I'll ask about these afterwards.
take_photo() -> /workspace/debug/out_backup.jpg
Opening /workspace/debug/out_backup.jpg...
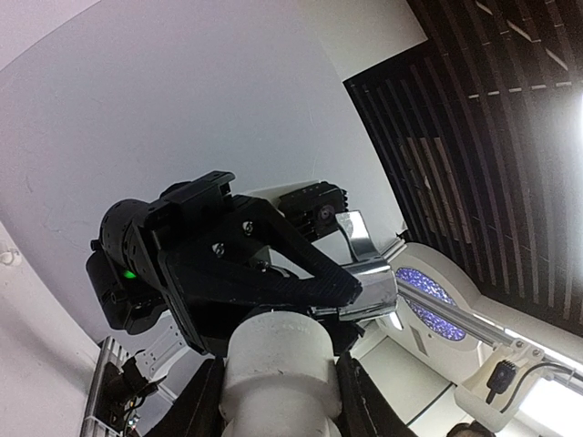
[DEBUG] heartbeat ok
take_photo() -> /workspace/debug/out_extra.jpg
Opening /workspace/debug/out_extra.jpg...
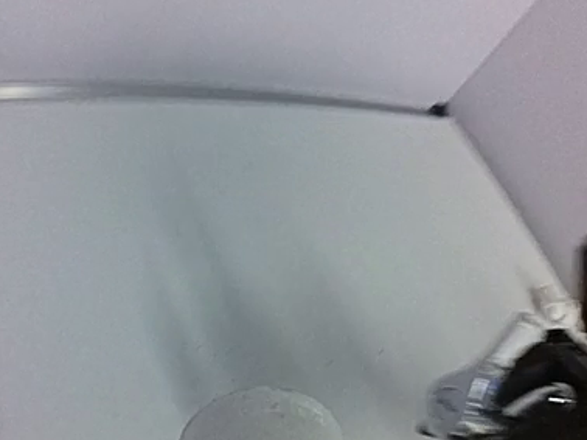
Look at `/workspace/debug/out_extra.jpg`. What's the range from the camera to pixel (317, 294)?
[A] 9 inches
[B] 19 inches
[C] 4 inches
[B] 19 inches
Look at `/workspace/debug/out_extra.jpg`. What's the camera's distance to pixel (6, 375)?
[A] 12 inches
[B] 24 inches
[A] 12 inches
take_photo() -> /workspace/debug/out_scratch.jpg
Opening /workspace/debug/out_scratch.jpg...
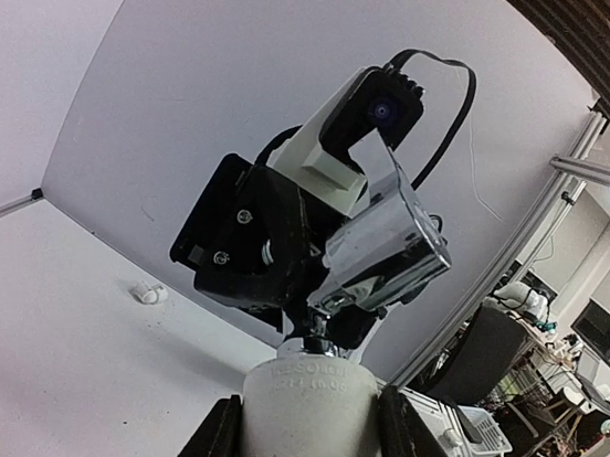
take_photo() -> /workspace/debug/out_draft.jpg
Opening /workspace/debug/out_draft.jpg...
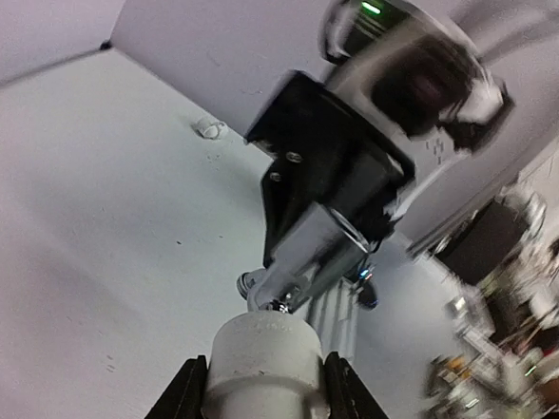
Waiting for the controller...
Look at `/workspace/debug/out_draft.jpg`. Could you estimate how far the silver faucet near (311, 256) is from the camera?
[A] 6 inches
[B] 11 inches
[A] 6 inches
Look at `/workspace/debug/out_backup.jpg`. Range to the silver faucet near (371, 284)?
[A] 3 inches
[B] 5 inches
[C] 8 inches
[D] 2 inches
[B] 5 inches
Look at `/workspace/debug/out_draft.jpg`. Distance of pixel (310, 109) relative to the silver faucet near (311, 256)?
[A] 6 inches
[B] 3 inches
[B] 3 inches
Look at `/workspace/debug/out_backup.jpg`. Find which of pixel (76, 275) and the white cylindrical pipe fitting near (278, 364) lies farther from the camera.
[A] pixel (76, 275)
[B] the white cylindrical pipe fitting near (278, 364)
[A] pixel (76, 275)
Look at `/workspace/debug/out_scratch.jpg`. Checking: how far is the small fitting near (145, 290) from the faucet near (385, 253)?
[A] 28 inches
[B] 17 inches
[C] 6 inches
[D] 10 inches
[A] 28 inches
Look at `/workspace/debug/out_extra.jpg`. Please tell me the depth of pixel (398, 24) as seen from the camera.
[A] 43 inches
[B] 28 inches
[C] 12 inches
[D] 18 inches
[B] 28 inches
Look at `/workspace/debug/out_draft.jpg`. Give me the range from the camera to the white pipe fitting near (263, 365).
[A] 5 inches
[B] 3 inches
[B] 3 inches
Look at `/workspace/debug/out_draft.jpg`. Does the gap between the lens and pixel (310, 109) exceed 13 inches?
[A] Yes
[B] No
[B] No
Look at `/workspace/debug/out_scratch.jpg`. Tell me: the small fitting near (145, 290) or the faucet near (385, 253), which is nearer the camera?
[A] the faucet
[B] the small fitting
[A] the faucet
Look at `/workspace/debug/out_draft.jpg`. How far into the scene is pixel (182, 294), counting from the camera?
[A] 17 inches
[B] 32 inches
[A] 17 inches
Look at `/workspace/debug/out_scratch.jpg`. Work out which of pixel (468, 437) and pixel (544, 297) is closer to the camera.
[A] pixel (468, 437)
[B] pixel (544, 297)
[A] pixel (468, 437)
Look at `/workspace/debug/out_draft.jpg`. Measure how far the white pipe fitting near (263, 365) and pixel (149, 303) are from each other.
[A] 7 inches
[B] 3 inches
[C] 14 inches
[C] 14 inches
